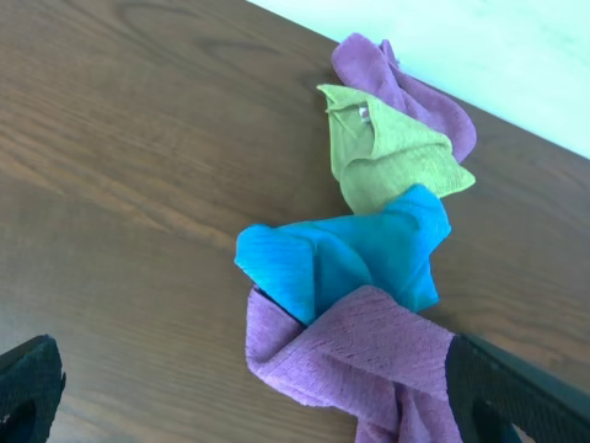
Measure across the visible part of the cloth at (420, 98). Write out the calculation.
Physical span ≈ 20.8 cm
Opposite edges: (340, 44), (476, 137)
Span in pixels = sqrt((476 - 340)^2 + (137 - 44)^2) = 165 px
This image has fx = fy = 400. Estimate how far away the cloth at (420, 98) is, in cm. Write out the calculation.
Distance from the camera = focal length * physical span / span in pixels = 400 * 20.8 / 165 = 50.4 cm
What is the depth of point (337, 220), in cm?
42.9
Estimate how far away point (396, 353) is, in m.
0.343
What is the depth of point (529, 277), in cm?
50.6
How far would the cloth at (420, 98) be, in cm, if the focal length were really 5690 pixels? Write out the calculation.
Distance from the camera = focal length * physical span / span in pixels = 5690 * 20.8 / 165 = 717.3 cm
